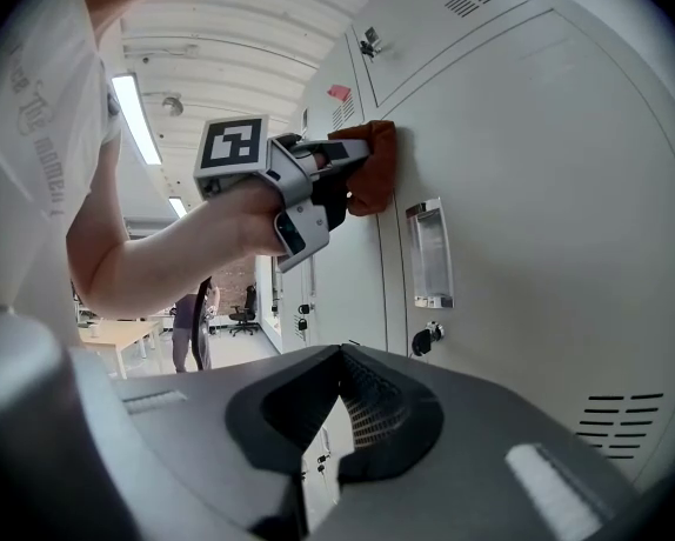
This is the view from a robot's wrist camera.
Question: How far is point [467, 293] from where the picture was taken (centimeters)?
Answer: about 15.6 cm

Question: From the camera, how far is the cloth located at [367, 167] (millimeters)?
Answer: about 185 mm

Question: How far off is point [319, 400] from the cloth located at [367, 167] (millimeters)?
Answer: about 219 mm

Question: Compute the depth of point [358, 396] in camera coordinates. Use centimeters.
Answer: about 8.8 cm

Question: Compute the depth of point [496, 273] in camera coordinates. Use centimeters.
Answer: about 13.0 cm

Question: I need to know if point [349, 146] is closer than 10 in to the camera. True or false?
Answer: true

